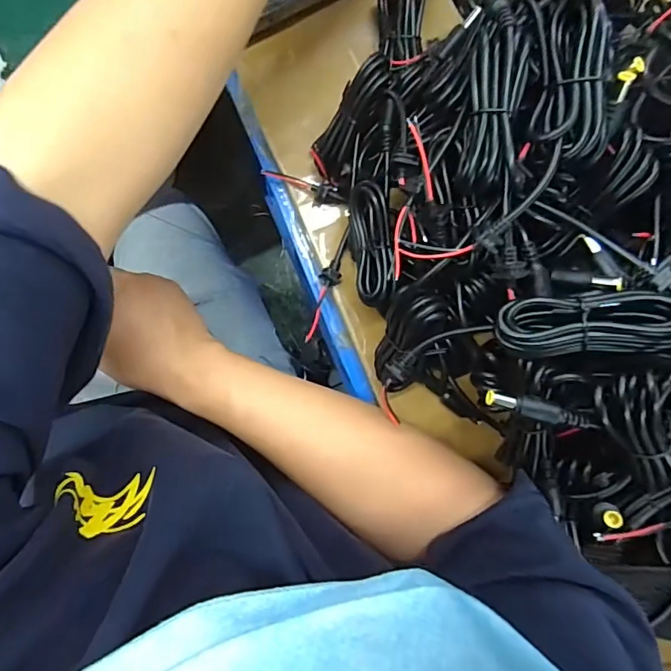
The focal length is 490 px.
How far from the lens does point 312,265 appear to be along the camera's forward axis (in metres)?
0.379

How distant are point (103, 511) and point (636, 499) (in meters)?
0.301

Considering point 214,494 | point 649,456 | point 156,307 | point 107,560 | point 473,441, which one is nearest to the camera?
point 107,560

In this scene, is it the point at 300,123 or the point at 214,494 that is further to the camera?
the point at 300,123

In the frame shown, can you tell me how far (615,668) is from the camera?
25.9 centimetres

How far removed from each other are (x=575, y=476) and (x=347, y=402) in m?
0.143

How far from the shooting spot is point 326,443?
0.321 m

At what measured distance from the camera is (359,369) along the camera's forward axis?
0.380 m

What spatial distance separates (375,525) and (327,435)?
60 millimetres

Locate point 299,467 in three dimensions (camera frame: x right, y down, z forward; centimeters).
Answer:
(-2.6, 8.4, 32.2)

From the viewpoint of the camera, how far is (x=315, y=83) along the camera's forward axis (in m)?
0.372

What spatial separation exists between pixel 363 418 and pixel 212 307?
281mm

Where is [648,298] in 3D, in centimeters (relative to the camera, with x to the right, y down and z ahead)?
(14.8, -1.9, 25.1)

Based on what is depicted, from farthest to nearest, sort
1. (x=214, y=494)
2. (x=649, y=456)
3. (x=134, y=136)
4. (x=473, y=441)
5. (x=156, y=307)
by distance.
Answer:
1. (x=473, y=441)
2. (x=156, y=307)
3. (x=649, y=456)
4. (x=214, y=494)
5. (x=134, y=136)

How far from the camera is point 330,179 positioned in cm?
35.3

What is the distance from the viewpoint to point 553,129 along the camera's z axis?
25.6 cm

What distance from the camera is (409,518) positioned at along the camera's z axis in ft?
1.002

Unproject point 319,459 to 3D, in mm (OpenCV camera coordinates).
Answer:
(-12, 79, 320)

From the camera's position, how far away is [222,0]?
21.2 centimetres

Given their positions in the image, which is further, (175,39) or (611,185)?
(611,185)

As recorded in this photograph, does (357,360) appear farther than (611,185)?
Yes

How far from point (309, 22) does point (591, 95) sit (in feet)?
0.743

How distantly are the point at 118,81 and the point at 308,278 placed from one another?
0.689 ft
